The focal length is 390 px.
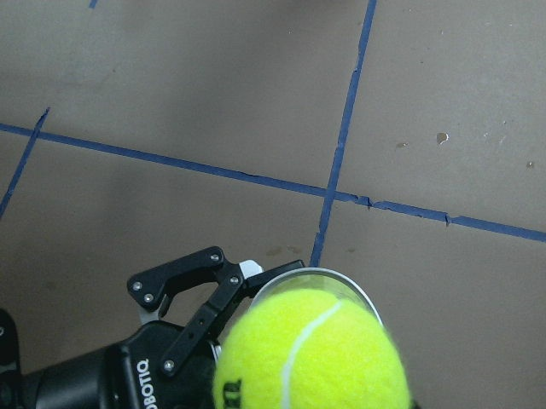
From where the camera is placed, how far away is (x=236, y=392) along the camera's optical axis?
132 mm

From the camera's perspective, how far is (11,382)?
0.204 metres

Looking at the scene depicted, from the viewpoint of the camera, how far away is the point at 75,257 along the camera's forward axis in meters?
0.469

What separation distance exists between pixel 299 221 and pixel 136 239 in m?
0.192

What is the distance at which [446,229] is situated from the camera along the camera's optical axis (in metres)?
0.418

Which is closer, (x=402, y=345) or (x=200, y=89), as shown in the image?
(x=402, y=345)

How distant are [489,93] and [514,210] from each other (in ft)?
0.462

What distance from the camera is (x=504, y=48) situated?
467 mm

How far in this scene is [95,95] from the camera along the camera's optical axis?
1.740 feet

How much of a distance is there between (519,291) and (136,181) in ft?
1.442

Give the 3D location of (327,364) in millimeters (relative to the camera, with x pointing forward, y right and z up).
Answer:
(128, 17, -52)

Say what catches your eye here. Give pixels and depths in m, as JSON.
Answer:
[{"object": "ball", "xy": [310, 358], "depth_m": 0.128}]

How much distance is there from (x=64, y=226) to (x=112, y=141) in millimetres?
121

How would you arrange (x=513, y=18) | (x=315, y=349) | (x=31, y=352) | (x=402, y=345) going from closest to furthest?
1. (x=315, y=349)
2. (x=402, y=345)
3. (x=31, y=352)
4. (x=513, y=18)

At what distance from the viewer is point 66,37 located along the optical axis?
1.855 ft

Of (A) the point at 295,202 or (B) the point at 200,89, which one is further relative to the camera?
(B) the point at 200,89

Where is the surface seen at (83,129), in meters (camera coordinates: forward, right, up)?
(0.518, -0.251, 0.097)

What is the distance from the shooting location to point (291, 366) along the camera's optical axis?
127 millimetres
